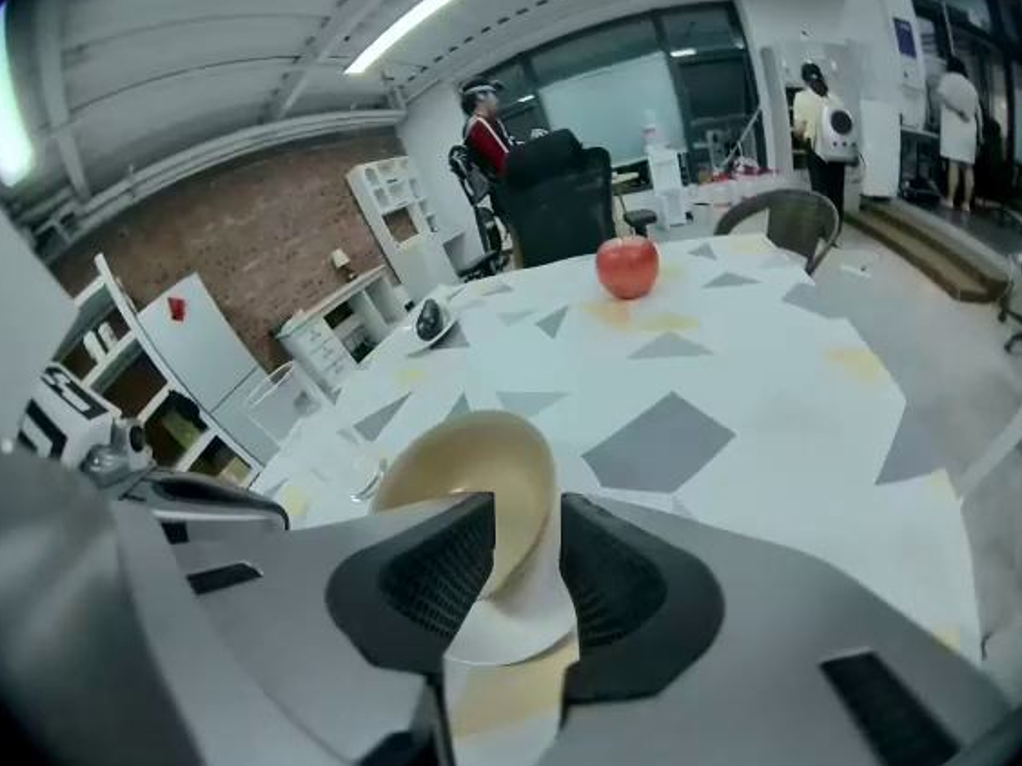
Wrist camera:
Q1. Who is nearer to the camera, the tan bowl or the red apple?
A1. Going with the tan bowl.

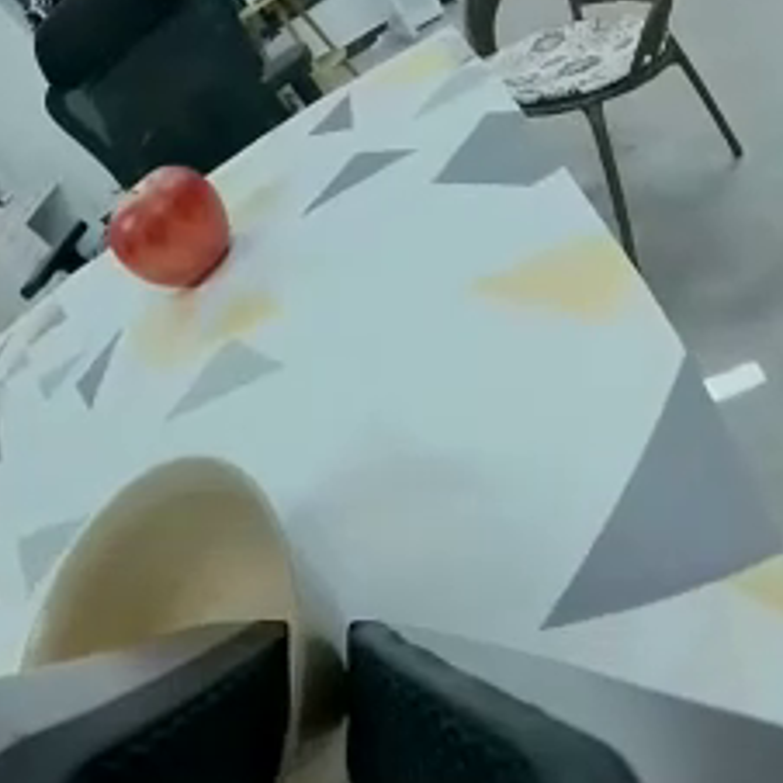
Q2. Who is nearer to the camera, the red apple or the tan bowl?
A2. Going with the tan bowl.

